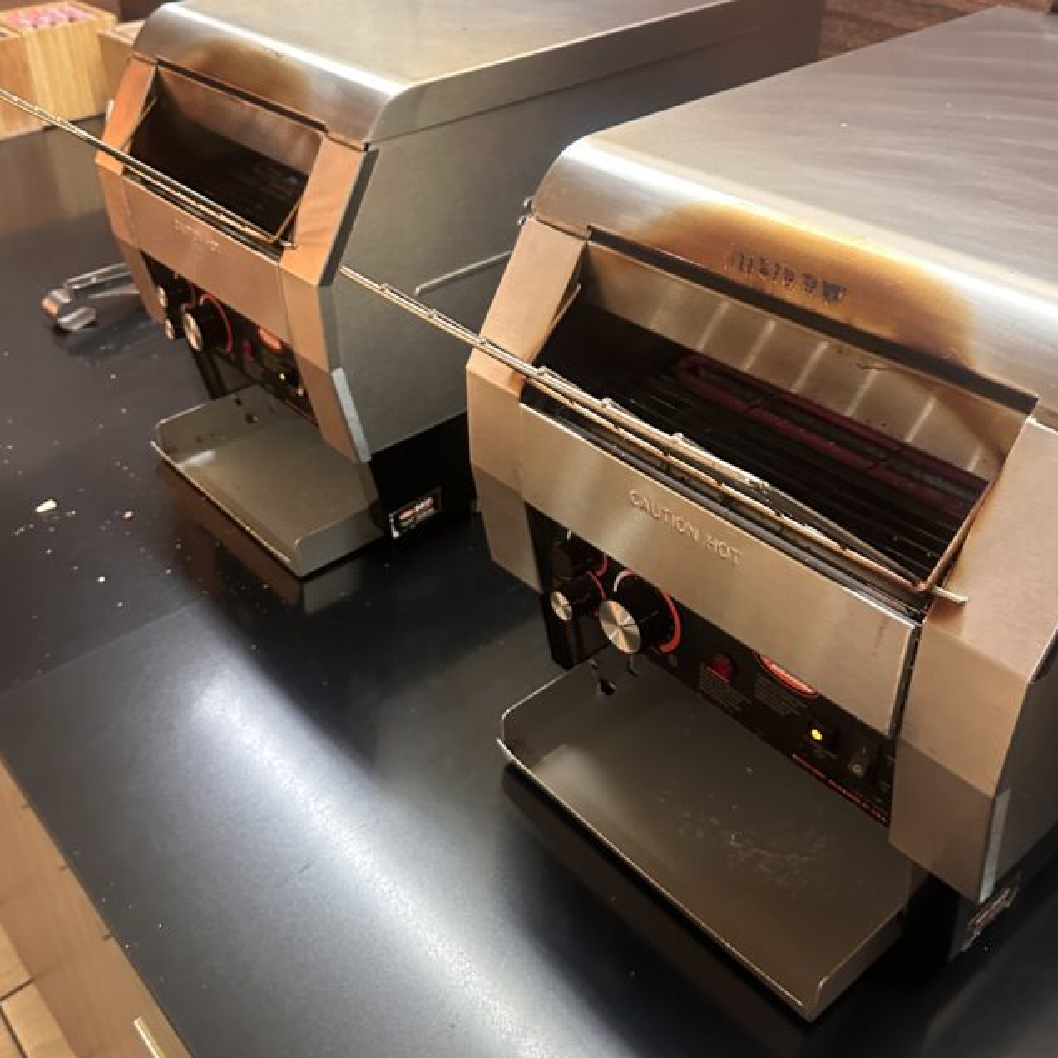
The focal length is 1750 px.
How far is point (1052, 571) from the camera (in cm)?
77.6
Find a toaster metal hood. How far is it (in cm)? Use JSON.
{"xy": [464, 29], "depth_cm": 114.4}
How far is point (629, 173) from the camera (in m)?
0.925
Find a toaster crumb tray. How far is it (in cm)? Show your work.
Location: (716, 827)
Edge pixels: (538, 691), (882, 950)
Apparent size = sqrt((882 - 538)**2 + (950 - 691)**2) = 431 px
Physical size ~ 24.6 cm
Depth = focal length * physical size / apparent size = 1750 * 24.6 / 431 = 99.9 cm
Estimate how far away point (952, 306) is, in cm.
81.7
